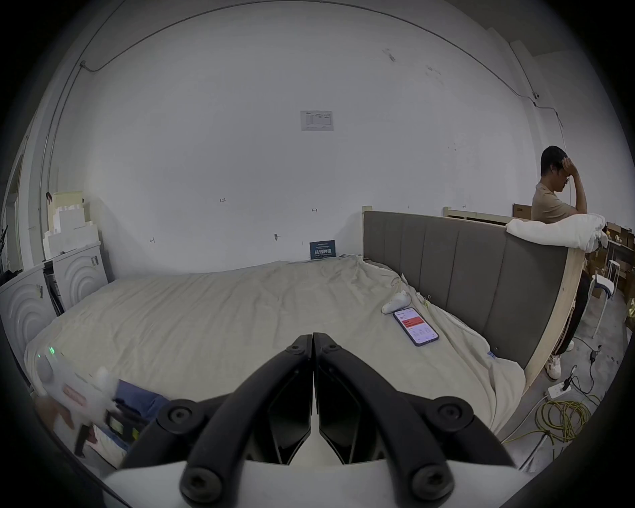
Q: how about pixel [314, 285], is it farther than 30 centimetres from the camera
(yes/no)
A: yes
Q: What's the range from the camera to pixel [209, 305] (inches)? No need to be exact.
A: Looks like 27 inches.
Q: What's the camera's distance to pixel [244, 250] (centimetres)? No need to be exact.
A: About 123 centimetres from the camera.
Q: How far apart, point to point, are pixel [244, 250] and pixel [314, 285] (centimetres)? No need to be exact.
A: Best guess: 64 centimetres.
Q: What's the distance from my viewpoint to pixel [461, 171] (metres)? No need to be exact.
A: Roughly 1.36 metres from the viewpoint.
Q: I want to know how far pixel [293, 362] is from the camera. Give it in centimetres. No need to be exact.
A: Around 7 centimetres.
